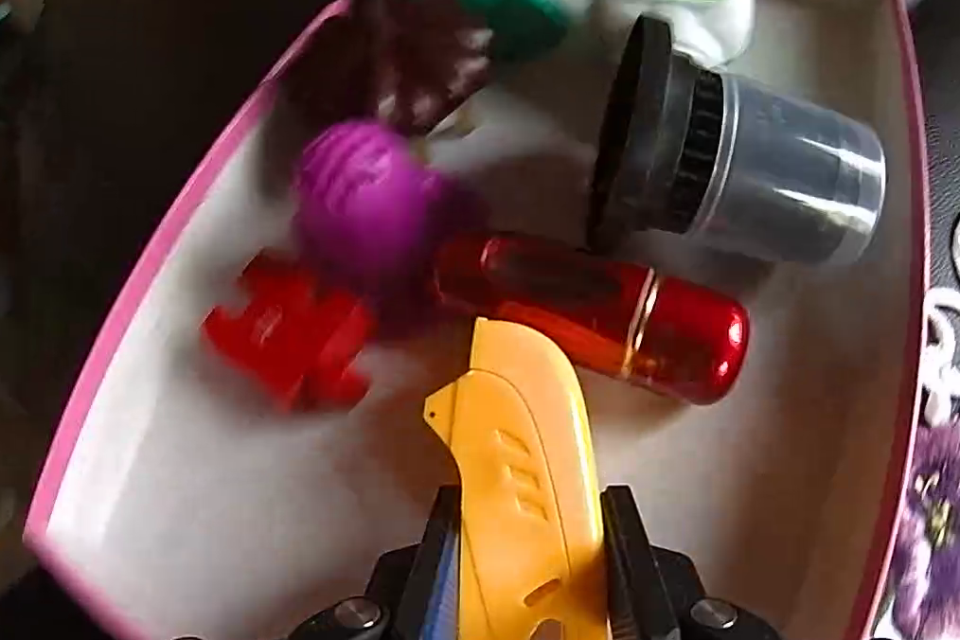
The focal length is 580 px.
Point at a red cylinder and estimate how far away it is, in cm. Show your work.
Location: (637, 324)
Opposite edges: (436, 257), (742, 359)
Apparent size = √((742 - 436)² + (359 - 257)²) = 323 px
True size ≈ 7.4 cm
Depth = focal length × true size / apparent size = 580 × 7.4 / 323 = 13.3 cm
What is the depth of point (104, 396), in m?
0.128
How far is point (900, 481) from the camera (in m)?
0.099
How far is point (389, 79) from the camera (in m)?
0.141
